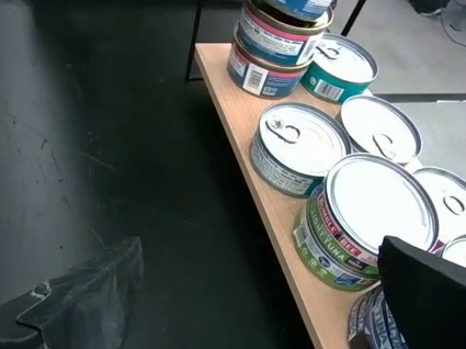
distance left right from fingers to the can located at (x=299, y=144) (m)? Roughly is fine. Answer: right: 0.05 meters
0.5 meters forward along the gripper axis — would that still leave it short of the tin located at (x=383, y=132)? Answer: no
How far ahead, along the approach direction, is the can located at (x=299, y=144) from the gripper fingers (m)? Roughly is fine. Answer: approximately 0.21 meters
Q: lateral offset of the tin located at (x=383, y=132) from the end effector's fingertips. Measure in m. Roughly is fine. Answer: right: 0.13 meters
